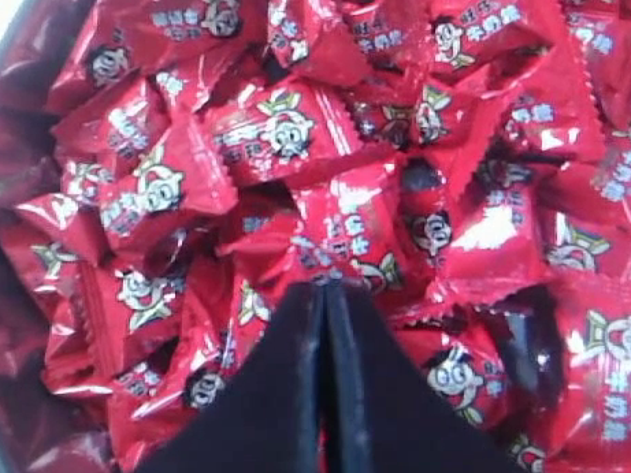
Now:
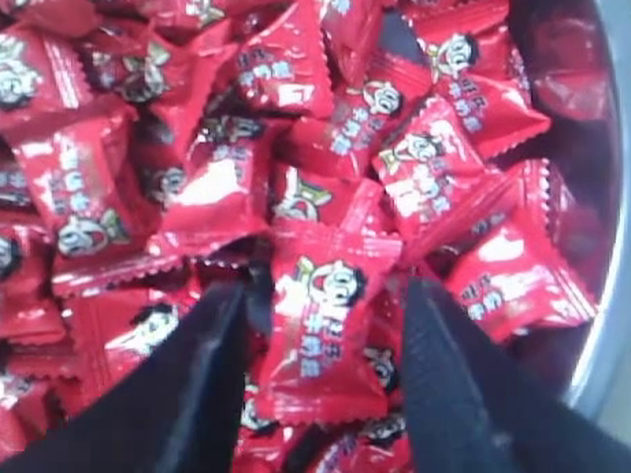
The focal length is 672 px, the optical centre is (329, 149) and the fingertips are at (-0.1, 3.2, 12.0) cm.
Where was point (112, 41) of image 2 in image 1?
[373, 90]
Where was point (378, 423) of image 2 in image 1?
out of view
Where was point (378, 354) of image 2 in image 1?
out of view
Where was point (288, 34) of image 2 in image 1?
[550, 77]
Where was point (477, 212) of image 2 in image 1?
out of view
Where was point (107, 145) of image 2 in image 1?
[384, 190]
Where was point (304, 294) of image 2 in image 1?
[601, 350]
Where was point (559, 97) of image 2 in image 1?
out of view
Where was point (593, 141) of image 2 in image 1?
out of view
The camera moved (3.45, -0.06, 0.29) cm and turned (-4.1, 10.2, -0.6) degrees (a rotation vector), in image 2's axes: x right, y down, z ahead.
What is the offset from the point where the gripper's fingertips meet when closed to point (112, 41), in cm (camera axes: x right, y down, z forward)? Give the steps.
Same point in image 1: (373, 90)
Lens distortion: small
Corrected for the turn = (373, 90) rotated by (4.1, -10.2, 0.6) degrees = (254, 41)
Parallax in x = 254 − 112 = 142 px
Pixels from centre = 254 − 329 = -75 px
Depth = (focal length × move right − pixels from centre × move ahead) ÷ parallax = (672 × 3.45 − (-75) × 0.29) ÷ 142 = (2318.4 − (-21.75)) ÷ 142 = 2340.15 ÷ 142 = 16.5 cm
Right of the camera = (x − centre x) × depth ÷ focal length = (112 − 329) × 16.5 ÷ 672 = -5.3 cm
Down from the camera = (y − centre y) × depth ÷ focal length = (41 − 149) × 16.5 ÷ 672 = -2.7 cm
Offset = (right, down, depth) − fingertips = (-5.3, -2.7, 16.5) − (-0.1, 3.2, 12.0) = (-5.2, -5.9, 4.5) cm
Between the fingers? no
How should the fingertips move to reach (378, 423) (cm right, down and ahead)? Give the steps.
Same point in image 1: out of view, so can't triangulate
Estimated depth ≈ 15.1 cm
Right of the camera = (x − centre x) × depth ÷ focal length = (378 − 329) × 15.1 ÷ 672 = 1.1 cm
Down from the camera = (y − centre y) × depth ÷ focal length = (423 − 149) × 15.1 ÷ 672 = 6.2 cm
Offset = (right, down, depth) − fingertips = (1.1, 6.2, 15.1) − (-0.1, 3.2, 12.0) = (1.2, 3.0, 3.1) cm
Between the fingers? no
